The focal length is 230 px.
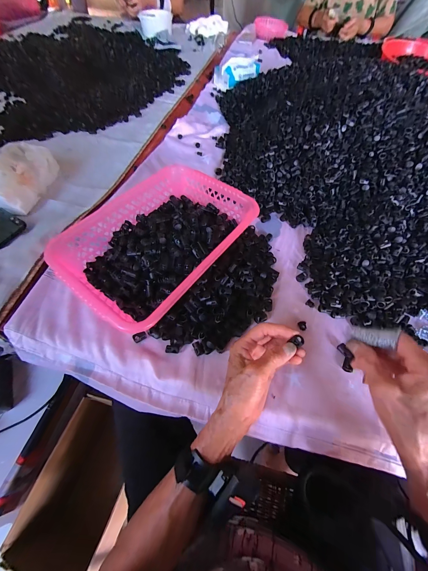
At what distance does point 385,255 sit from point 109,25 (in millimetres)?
1765

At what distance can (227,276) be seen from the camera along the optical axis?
372mm

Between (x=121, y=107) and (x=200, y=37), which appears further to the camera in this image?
(x=200, y=37)

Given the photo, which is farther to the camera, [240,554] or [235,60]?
[235,60]

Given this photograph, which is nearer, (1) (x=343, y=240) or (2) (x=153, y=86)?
(1) (x=343, y=240)

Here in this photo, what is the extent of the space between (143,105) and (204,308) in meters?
0.752

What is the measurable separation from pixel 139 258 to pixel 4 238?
288mm

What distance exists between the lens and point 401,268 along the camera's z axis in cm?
40.7

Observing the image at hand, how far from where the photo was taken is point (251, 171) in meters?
0.519

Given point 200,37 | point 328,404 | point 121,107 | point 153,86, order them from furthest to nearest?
point 200,37 > point 153,86 > point 121,107 > point 328,404

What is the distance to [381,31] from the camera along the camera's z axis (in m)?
1.249

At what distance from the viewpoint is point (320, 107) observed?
531 mm

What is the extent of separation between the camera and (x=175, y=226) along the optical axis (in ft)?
1.305

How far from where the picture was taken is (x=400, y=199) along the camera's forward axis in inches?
17.56

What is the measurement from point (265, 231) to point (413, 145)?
33.2 cm

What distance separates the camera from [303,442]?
0.307m

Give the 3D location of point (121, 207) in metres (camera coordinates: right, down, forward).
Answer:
(-0.166, -0.139, 0.415)

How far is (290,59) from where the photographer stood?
1.031 metres

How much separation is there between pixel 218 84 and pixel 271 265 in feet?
2.577

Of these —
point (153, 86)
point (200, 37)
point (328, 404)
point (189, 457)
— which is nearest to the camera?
point (189, 457)

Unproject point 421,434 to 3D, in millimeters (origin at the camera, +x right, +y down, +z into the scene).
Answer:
(182, 131, 204)

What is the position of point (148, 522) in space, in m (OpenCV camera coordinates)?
(-0.074, 0.267, 0.262)

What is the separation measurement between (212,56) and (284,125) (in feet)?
2.687
